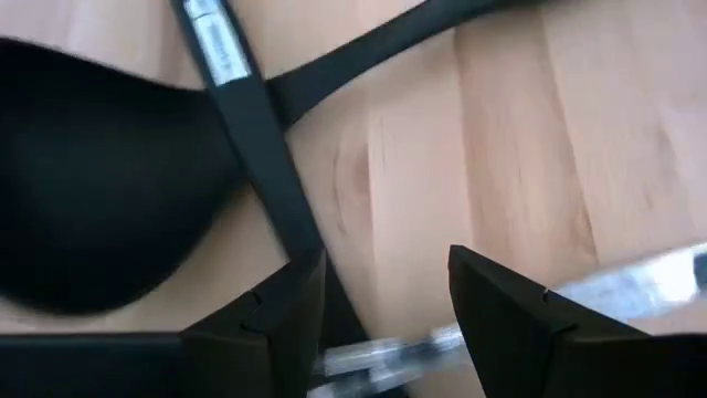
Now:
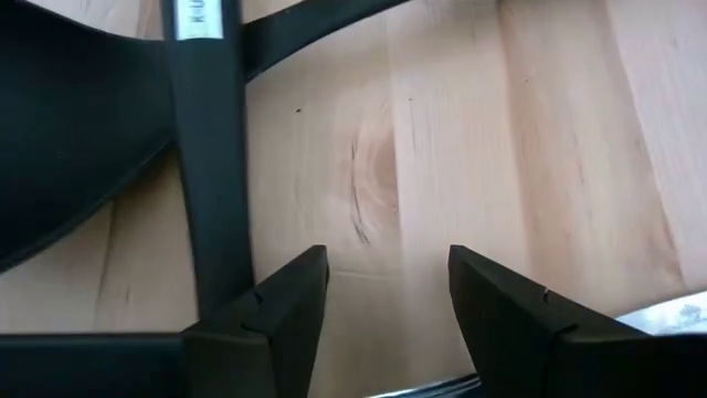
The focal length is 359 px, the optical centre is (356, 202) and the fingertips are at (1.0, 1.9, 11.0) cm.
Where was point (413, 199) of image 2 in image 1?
[383, 200]
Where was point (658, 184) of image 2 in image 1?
[582, 184]
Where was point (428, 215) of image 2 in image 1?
[394, 211]
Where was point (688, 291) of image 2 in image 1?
[600, 265]
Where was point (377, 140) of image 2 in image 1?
[353, 154]
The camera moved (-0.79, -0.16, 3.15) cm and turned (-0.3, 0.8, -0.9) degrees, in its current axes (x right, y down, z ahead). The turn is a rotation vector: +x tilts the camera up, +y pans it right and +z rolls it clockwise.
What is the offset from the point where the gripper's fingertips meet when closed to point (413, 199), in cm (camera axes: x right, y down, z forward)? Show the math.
Match in image 1: (383, 200)
Lens distortion: small
Corrected for the turn = (383, 200) rotated by (0.3, -0.8, 0.9) degrees = (378, 199)
Shift in x = 378 - 413 = -35 px
Pixels from centre = 378 - 356 = 22 px
Depth = (focal length * move right - pixels from centre * move ahead) / shift = (359 * (-0.79) - 22 * 3.15) / (-35) = (-283.61 - 69.3) / (-35) = -352.91 / (-35) = 10.1 cm
Right of the camera = (x - centre x) * depth / focal length = (413 - 356) * 10.1 / 359 = 1.6 cm
Down from the camera = (y - centre y) * depth / focal length = (199 - 202) * 10.1 / 359 = -0.1 cm
Offset = (right, down, depth) - fingertips = (1.6, -0.1, 10.1) - (1.0, 1.9, 11.0) = (0.6, -2.0, -0.9) cm
Between the fingers? no
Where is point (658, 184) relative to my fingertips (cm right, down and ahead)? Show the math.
Match in image 1: (582, 184)
Lens distortion: small
Corrected for the turn = (582, 184) rotated by (0.3, -0.8, 0.9) degrees = (575, 186)
Shift in x = 575 - 658 = -83 px
Pixels from centre = 575 - 356 = 219 px
Depth = (focal length * move right - pixels from centre * move ahead) / shift = (359 * (-0.79) - 219 * 3.15) / (-83) = (-283.61 - 689.85) / (-83) = -973.46 / (-83) = 11.7 cm
Right of the camera: about 10.0 cm
Down from the camera: about -0.6 cm
Offset = (right, down, depth) - fingertips = (10.0, -0.6, 11.7) - (1.0, 1.9, 11.0) = (9.0, -2.5, 0.7) cm
Between the fingers? no
